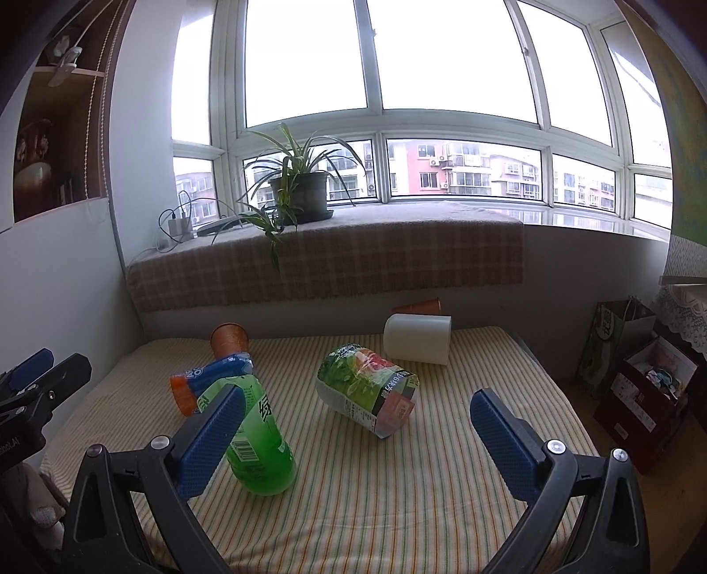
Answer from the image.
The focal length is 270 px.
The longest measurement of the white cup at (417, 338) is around 9.8 centimetres.
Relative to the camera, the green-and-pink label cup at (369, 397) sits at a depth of 26.1 centimetres.
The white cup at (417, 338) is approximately 6.9 centimetres in width.
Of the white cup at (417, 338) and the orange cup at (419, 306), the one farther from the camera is the orange cup.
